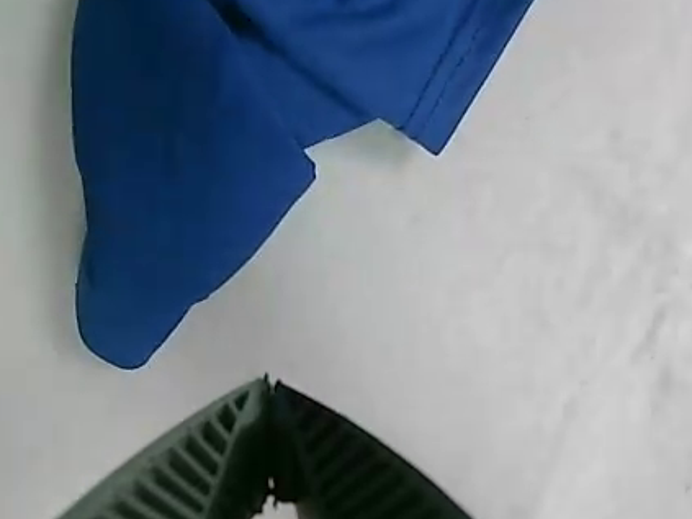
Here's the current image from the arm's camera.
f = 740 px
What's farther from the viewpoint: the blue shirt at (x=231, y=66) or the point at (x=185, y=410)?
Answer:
It would be the point at (x=185, y=410).
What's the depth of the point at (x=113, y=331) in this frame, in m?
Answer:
Approximately 0.267 metres.
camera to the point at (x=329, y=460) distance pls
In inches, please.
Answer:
4.3 inches from the camera.
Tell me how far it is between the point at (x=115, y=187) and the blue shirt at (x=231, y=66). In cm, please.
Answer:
Approximately 5.7 centimetres.
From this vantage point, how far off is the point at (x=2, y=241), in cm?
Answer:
The camera is 30.9 centimetres from the point at (x=2, y=241).
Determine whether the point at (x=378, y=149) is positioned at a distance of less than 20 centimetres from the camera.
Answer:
no
